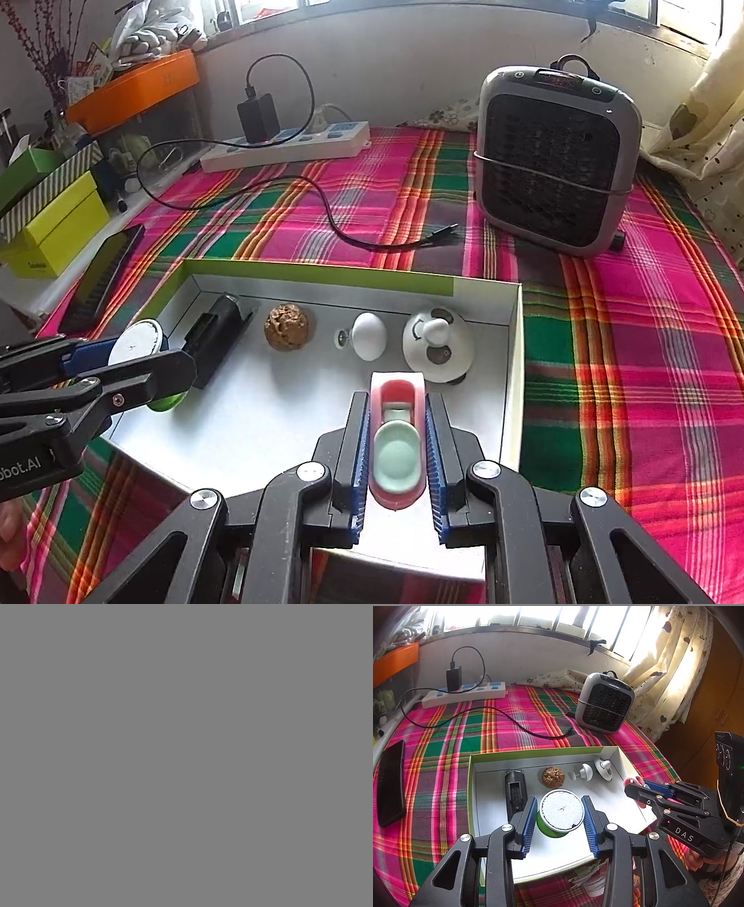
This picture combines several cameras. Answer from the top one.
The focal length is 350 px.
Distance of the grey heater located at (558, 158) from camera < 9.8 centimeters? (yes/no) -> no
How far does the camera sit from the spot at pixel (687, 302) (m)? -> about 0.190 meters
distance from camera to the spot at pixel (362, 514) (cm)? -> about 7.2 centimeters
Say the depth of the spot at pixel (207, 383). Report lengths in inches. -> about 7.9 inches
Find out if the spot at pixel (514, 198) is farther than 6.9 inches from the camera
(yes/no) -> yes
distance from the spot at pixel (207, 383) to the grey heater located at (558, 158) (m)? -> about 0.269 meters
